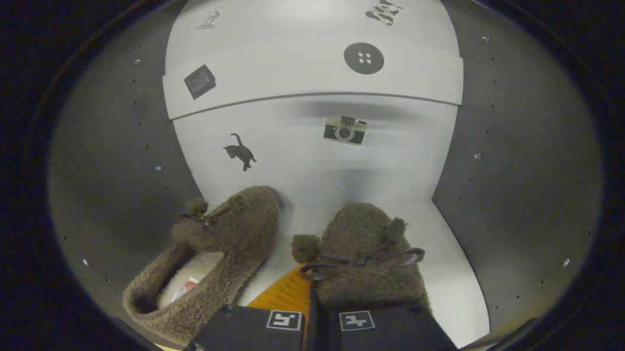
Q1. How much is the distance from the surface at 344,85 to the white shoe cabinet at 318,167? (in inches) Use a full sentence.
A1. The vector from the surface at 344,85 to the white shoe cabinet at 318,167 has a length of 4.3 inches.

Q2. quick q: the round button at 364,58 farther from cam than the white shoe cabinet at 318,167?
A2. No

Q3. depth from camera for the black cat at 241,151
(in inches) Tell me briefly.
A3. The black cat at 241,151 sits 8.2 inches from the camera.

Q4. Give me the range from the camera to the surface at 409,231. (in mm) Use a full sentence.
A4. The camera sees the surface at 409,231 at a depth of 201 millimetres.

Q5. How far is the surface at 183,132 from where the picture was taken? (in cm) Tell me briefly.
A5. The surface at 183,132 is at a depth of 19.5 centimetres.

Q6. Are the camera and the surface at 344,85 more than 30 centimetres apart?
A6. No

